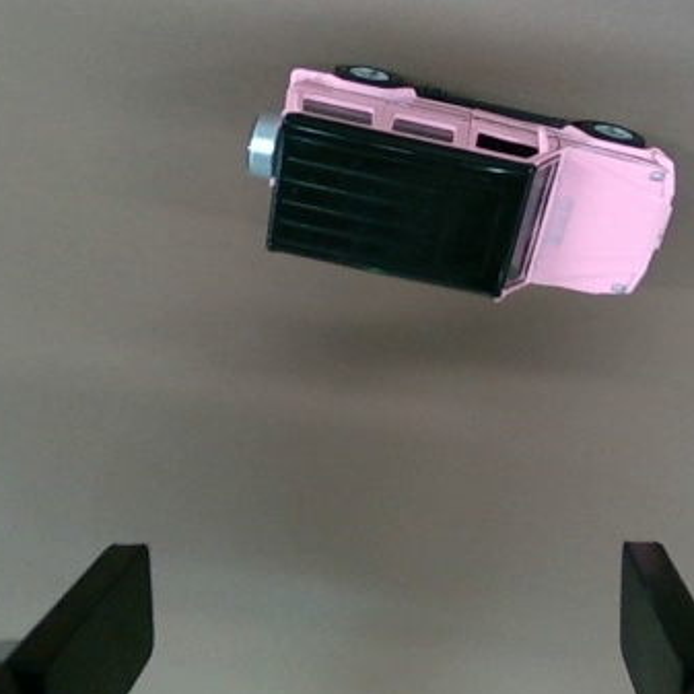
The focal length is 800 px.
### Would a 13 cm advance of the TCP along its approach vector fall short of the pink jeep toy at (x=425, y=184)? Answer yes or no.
No

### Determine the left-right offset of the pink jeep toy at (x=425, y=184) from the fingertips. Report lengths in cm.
0.6 to the right

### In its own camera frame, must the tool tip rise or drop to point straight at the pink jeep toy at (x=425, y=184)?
up

